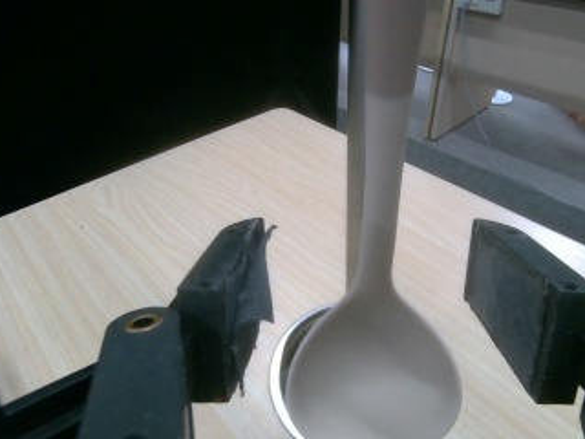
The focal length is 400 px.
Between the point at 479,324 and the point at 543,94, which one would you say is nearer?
the point at 479,324

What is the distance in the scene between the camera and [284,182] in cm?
55.1

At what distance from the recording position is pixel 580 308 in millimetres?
64

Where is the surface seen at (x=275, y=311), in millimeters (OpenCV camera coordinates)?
(-16, 89, 387)

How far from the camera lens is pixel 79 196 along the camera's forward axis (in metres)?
0.553

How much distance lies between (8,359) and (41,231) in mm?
178

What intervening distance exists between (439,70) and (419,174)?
1.318m

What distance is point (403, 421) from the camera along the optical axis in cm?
19.2

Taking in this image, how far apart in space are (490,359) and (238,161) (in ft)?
1.382

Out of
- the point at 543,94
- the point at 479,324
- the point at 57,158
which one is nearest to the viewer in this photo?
the point at 479,324

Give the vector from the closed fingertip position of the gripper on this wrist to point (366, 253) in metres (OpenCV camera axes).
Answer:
(0.010, 0.007, 0.047)

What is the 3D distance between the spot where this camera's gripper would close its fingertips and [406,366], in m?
0.115

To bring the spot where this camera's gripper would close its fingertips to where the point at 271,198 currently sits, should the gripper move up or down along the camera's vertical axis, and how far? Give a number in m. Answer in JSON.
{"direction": "up", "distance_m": 0.034}

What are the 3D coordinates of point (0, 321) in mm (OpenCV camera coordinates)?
(-276, 97, 405)

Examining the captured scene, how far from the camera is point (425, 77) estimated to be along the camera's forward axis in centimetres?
197.0

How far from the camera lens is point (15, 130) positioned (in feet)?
2.861

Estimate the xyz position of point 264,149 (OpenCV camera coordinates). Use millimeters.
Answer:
(-42, -109, 622)

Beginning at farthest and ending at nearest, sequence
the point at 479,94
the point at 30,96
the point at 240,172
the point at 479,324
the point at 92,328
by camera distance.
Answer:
the point at 479,94 > the point at 30,96 > the point at 240,172 > the point at 92,328 > the point at 479,324

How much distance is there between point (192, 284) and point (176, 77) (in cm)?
110.6

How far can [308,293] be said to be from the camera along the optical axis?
0.401 meters

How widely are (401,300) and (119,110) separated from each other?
991mm

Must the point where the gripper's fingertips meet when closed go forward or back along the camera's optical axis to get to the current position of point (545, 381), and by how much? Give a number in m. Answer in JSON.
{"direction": "back", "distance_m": 0.041}

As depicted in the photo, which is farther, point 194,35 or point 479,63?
point 479,63

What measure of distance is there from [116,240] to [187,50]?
2.457ft

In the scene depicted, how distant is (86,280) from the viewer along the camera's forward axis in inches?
17.14

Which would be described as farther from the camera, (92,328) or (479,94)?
(479,94)

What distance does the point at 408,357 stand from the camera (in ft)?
0.637
